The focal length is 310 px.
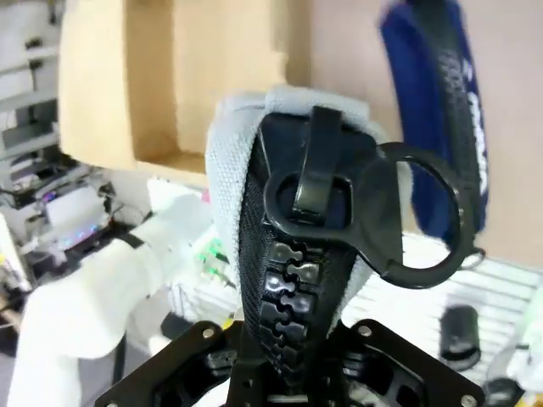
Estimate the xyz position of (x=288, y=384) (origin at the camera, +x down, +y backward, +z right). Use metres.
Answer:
(0.051, -0.080, 0.005)

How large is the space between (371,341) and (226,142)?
0.079 metres

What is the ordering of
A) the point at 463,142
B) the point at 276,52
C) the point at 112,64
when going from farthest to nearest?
the point at 112,64 > the point at 276,52 > the point at 463,142

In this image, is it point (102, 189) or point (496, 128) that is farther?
point (102, 189)

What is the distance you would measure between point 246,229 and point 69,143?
44.8 cm

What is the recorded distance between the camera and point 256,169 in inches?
3.34

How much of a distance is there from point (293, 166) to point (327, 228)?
18 mm

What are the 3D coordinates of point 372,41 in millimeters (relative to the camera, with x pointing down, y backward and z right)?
(-166, -262, 99)

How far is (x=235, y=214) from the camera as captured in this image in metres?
0.088

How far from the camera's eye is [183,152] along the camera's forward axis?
40.7cm

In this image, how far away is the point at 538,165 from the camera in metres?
0.231

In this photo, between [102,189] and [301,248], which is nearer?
[301,248]

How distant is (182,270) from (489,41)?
57.6 cm

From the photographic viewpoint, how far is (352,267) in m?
0.083

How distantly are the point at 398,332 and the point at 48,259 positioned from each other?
2369 mm

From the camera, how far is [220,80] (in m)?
0.346

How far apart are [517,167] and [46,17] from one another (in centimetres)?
327.2

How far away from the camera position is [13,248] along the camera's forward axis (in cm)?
144.7

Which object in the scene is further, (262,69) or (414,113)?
(262,69)

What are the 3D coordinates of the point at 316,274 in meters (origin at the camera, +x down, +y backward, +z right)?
(0.016, -0.076, 0.011)

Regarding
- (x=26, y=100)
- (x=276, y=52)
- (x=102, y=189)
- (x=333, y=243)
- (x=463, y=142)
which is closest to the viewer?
(x=333, y=243)

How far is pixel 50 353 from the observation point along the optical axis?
1.044 feet

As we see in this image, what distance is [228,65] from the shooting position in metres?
0.333
